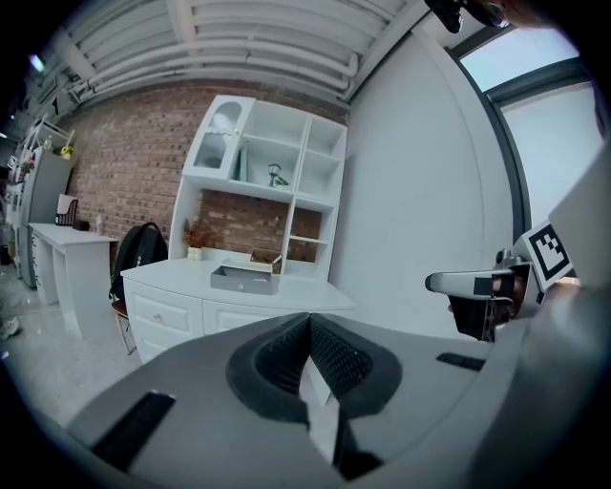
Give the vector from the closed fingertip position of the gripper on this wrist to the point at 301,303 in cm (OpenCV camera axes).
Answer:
(-3.1, 17.6, 41.2)

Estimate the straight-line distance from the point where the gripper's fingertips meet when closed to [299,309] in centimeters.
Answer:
44.0

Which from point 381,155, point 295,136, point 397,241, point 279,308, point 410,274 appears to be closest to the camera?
point 279,308

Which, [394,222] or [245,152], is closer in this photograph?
[394,222]

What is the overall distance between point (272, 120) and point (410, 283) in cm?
139.0

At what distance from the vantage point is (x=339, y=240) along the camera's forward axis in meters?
1.20

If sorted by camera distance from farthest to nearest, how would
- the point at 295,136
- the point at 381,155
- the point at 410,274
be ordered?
the point at 295,136, the point at 381,155, the point at 410,274

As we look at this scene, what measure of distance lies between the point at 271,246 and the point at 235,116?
97.3 centimetres

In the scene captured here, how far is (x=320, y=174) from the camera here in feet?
3.71

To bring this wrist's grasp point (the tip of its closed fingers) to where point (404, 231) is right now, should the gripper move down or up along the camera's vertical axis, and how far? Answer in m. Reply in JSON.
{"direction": "up", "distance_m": 0.109}

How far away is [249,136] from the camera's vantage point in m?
0.75

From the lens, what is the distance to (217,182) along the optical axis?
2.535 feet

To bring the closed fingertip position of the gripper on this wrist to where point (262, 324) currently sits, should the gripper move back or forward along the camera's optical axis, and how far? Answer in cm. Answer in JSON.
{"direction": "back", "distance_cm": 2.2}

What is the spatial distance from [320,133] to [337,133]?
0.14 metres

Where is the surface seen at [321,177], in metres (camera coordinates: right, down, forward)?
(0.116, -0.547, 1.137)

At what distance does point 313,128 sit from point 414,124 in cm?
72.4

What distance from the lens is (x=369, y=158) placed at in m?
0.95

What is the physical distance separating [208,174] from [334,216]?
81.1 centimetres

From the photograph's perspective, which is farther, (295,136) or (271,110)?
(295,136)

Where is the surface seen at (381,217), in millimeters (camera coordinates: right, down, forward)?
(441, -152, 796)

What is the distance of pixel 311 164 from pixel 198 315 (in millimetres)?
1134

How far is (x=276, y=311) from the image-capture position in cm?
48.1

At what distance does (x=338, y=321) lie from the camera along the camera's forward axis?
9.5 centimetres

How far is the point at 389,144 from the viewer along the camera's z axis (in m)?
0.77

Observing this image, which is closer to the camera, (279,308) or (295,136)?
(279,308)

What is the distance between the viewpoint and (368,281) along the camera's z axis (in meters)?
0.82

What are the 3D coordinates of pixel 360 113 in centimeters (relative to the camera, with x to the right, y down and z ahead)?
(53.5, -130.7, 111.3)
